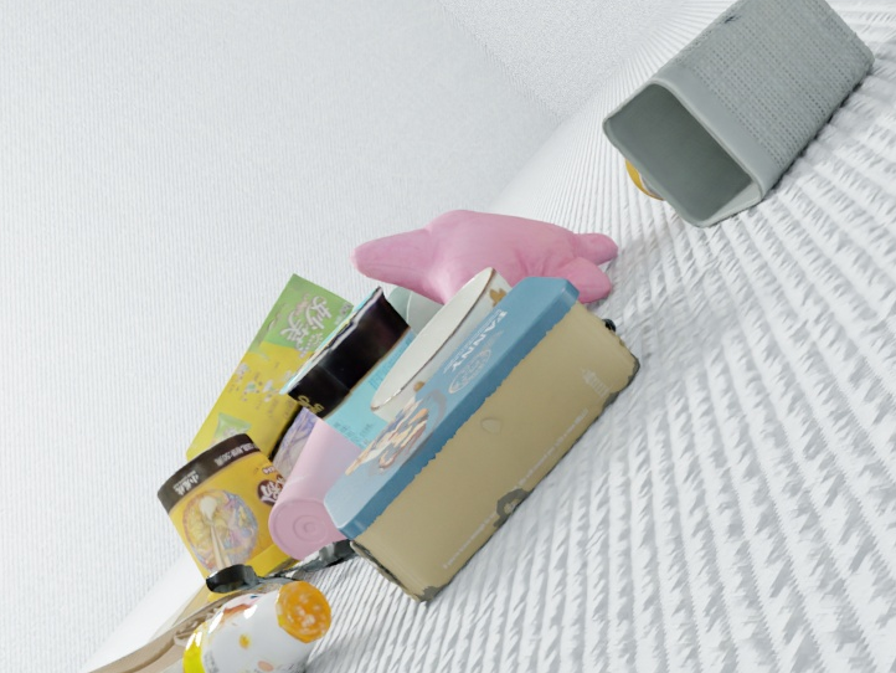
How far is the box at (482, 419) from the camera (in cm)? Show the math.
Edges: (593, 312), (369, 558)
Real size: about 17.2 cm
Size in pixels = sqrt((593 - 369)^2 + (558 - 312)^2) = 333 px
Focal length: about 1140 px
Depth = focal length * real size / size in pixels = 1140 * 17.2 / 333 = 58.9 cm
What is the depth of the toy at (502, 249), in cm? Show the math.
Edges: (353, 252), (617, 256)
Real size: about 19.2 cm
Size in pixels = sqrt((617 - 353)^2 + (256 - 252)^2) = 264 px
Depth = focal length * real size / size in pixels = 1140 * 19.2 / 264 = 82.9 cm
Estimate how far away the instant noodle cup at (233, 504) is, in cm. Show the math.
Edges: (202, 454), (268, 575)
Real size: about 11.7 cm
Size in pixels = sqrt((268 - 202)^2 + (575 - 454)^2) = 138 px
Depth = focal length * real size / size in pixels = 1140 * 11.7 / 138 = 96.7 cm
